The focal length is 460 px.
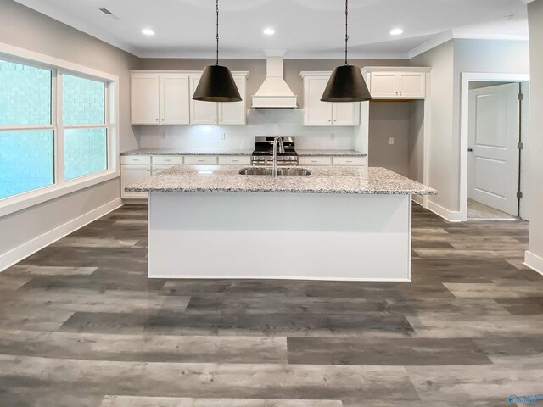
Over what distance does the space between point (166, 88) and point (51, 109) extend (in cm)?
263

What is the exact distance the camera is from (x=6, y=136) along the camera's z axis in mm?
4168

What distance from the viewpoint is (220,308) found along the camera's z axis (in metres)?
3.15

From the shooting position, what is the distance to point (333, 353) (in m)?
2.50

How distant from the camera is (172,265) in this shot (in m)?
3.71

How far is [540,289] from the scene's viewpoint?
353cm

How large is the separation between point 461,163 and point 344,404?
185 inches

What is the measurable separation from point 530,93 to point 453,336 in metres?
2.50

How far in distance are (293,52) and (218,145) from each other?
6.38 feet

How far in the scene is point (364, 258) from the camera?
3646 millimetres

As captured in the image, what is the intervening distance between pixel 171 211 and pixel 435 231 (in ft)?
11.0

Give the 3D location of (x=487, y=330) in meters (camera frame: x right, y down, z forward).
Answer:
(1.31, 0.77, 2.79)

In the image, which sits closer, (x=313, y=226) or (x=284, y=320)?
(x=284, y=320)

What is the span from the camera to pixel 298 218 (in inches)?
143

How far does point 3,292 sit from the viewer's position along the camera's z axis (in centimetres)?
342

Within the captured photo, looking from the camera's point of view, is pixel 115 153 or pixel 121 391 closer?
pixel 121 391

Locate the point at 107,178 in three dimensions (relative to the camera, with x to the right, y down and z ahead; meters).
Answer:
(-2.31, -0.35, 6.49)

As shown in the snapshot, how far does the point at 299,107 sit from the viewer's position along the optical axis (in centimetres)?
756

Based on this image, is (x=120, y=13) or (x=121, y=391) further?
(x=120, y=13)

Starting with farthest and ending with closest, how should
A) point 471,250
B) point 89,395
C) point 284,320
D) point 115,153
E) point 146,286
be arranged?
point 115,153
point 471,250
point 146,286
point 284,320
point 89,395

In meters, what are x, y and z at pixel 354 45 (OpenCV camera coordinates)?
(1.22, -2.34, 6.82)

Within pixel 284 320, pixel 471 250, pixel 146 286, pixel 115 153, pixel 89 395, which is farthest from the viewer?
pixel 115 153

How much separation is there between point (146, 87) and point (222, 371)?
598cm
